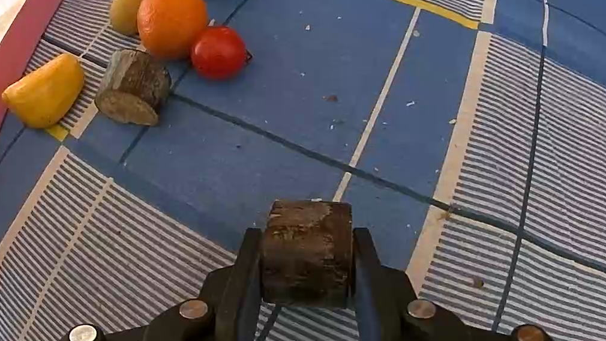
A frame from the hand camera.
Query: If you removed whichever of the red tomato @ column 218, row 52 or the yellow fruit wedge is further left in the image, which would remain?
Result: the red tomato
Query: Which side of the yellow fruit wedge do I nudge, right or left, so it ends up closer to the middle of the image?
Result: left
